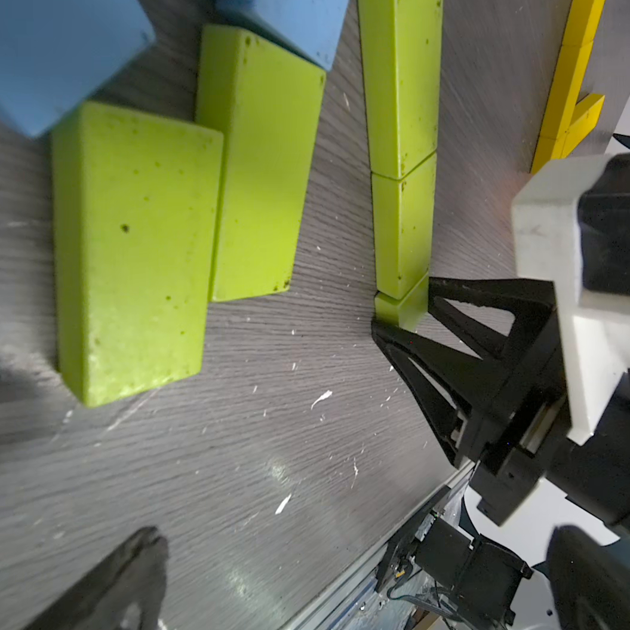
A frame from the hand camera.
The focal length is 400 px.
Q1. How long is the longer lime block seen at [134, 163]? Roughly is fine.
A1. Judging from the image, the longer lime block seen at [134, 163] is about 60 millimetres long.

